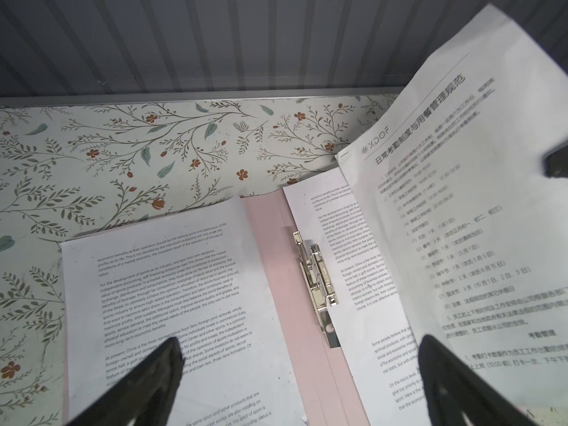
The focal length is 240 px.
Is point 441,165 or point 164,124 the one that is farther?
point 164,124

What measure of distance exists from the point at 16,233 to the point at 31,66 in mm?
254

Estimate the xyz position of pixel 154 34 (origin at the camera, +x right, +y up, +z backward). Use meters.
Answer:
(-0.190, 0.247, -0.368)

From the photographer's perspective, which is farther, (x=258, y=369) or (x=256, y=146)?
(x=256, y=146)

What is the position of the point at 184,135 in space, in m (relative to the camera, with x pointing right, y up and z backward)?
(-0.152, 0.112, -0.383)

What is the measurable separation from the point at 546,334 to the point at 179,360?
0.270 m

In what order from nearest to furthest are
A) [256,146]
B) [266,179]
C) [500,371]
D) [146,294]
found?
[500,371] → [146,294] → [266,179] → [256,146]

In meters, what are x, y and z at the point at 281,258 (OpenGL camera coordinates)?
(-0.002, -0.055, -0.308)

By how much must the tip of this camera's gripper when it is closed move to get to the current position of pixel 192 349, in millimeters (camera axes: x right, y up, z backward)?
(-103, -86, -169)

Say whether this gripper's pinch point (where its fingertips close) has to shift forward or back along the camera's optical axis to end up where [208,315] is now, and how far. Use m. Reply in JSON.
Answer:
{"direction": "forward", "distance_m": 0.183}

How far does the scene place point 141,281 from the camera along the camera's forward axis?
29.1cm

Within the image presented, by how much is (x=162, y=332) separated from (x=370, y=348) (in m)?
0.231

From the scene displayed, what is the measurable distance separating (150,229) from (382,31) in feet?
1.508

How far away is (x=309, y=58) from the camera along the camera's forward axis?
1.380 feet

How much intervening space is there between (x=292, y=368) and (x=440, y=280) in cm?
18.3

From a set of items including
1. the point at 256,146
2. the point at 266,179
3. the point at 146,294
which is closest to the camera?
the point at 146,294

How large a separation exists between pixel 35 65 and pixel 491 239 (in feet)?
2.091

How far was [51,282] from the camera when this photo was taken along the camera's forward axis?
0.288m

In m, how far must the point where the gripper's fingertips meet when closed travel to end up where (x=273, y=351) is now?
0.193

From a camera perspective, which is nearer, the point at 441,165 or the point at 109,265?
the point at 441,165

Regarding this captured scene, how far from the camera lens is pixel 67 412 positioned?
240 mm

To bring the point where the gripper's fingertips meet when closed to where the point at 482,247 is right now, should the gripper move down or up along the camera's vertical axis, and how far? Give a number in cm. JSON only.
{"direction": "up", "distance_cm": 2.1}

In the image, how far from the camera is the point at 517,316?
19.4 cm

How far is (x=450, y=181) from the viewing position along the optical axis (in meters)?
0.230

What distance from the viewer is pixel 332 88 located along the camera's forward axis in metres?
0.479

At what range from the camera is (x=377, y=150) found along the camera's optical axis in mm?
302

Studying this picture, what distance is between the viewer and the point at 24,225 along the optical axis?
1.029ft
